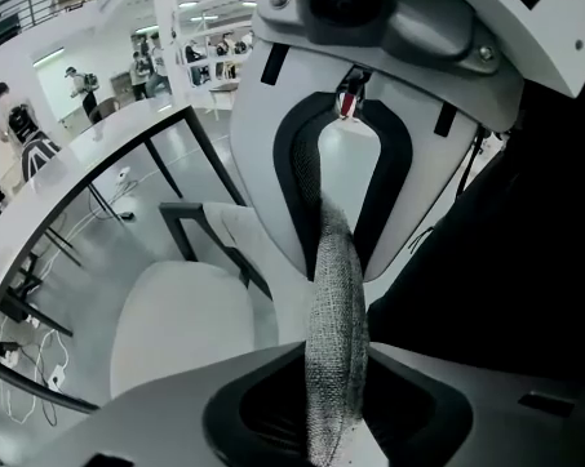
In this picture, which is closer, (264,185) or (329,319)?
(329,319)

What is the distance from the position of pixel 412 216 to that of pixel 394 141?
42 millimetres

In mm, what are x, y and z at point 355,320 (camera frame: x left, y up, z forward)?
(-24, -35, 69)

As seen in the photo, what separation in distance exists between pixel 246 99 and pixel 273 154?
32 mm

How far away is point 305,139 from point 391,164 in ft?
0.17

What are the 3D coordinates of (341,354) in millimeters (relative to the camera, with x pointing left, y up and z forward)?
(-16, -44, 61)

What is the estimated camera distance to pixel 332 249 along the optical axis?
8.5 centimetres

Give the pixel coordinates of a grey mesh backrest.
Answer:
[338, 288]

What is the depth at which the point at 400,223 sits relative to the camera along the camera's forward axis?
0.10 meters

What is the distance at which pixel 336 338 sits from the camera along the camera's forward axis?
6.5 cm

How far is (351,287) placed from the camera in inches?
2.95

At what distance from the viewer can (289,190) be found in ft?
0.35

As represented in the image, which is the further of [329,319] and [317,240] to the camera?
[317,240]

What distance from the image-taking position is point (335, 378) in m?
0.06

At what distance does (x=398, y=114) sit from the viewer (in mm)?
77

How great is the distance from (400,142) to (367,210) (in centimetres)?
4.1

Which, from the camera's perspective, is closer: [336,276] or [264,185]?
[336,276]

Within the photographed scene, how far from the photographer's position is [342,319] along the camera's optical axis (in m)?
0.07
